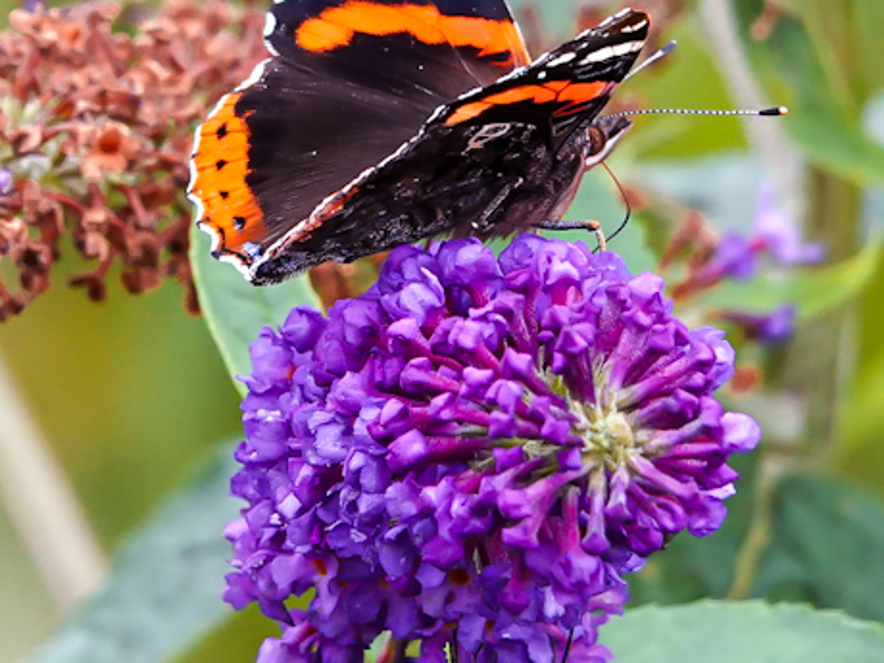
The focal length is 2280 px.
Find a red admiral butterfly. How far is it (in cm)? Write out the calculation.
Location: (398, 100)
Edge pixels: (191, 189), (640, 12)
Size in the image = √((640 - 191)² + (189 - 12)²) = 483 px
Actual size ≈ 3.8 cm
Distance = focal length × actual size / size in the image = 2280 × 3.8 / 483 = 17.9 cm
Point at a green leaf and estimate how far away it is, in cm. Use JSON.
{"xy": [108, 642], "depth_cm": 20.9}
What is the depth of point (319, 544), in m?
0.152
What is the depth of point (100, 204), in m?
0.168
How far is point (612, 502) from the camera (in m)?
0.148
